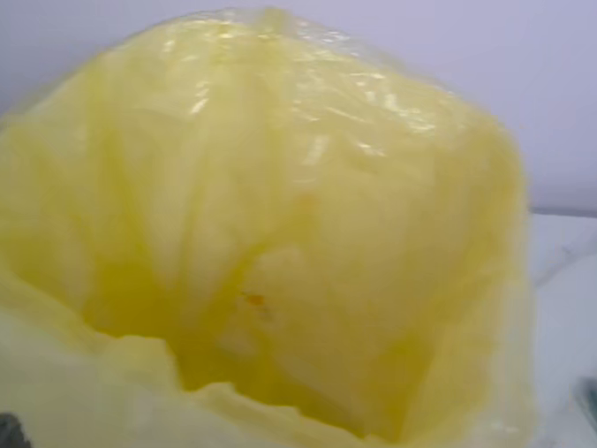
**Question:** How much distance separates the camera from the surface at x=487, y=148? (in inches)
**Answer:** 11.7

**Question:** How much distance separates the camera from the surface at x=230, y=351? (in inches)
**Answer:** 17.5

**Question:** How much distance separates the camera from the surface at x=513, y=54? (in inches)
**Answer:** 22.1

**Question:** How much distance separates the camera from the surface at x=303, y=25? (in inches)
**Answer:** 12.7

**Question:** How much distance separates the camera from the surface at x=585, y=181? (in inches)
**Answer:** 26.8

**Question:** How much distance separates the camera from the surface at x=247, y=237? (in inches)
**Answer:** 15.5

